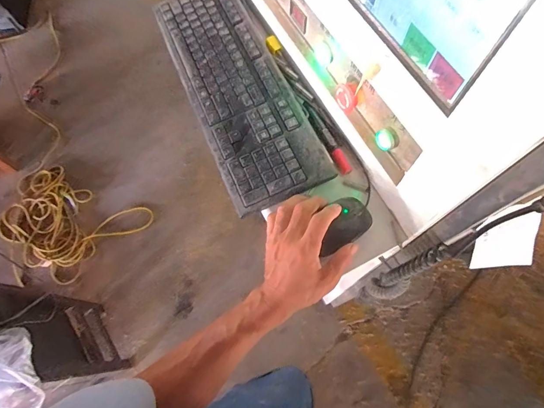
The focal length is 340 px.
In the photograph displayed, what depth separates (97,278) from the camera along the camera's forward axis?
154.5 centimetres

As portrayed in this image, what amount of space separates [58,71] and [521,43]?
239.3 cm

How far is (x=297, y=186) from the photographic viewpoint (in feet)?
1.567

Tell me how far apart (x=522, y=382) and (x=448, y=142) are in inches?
54.97

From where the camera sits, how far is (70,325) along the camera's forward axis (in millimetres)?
1161

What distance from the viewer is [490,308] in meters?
1.412

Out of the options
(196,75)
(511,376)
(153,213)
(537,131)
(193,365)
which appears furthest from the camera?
(153,213)

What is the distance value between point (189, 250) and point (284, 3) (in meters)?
1.233

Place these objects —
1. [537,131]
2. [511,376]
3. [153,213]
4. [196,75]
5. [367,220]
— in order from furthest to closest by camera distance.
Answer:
[153,213]
[511,376]
[196,75]
[367,220]
[537,131]

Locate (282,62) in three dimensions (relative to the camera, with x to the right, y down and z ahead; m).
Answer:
(0.017, -0.243, 0.585)

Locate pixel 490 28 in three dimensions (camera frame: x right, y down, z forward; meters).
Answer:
(0.152, -0.123, 0.237)

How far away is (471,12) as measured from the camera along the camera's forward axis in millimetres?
245

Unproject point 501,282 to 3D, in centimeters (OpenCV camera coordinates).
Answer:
(98.8, 33.9, 145.5)

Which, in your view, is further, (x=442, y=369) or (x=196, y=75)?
(x=442, y=369)

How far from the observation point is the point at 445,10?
26.4 centimetres

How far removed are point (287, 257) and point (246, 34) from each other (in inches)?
15.64

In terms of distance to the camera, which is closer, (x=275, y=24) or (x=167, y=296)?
(x=275, y=24)

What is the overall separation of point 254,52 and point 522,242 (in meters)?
0.475

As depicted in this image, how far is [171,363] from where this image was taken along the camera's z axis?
41.2cm

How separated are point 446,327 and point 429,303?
0.127 meters

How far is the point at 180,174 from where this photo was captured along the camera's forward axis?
170.8 cm

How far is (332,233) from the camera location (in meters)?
0.449

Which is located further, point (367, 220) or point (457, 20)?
point (367, 220)
